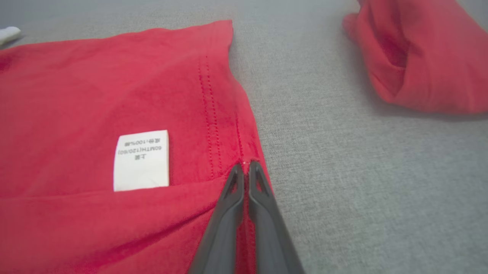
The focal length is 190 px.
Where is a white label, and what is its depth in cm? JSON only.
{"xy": [141, 162], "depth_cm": 10.1}
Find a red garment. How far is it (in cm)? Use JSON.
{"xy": [92, 90], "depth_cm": 13.2}
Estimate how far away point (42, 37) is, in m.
0.204
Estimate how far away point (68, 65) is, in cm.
14.8
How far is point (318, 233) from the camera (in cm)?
9.0
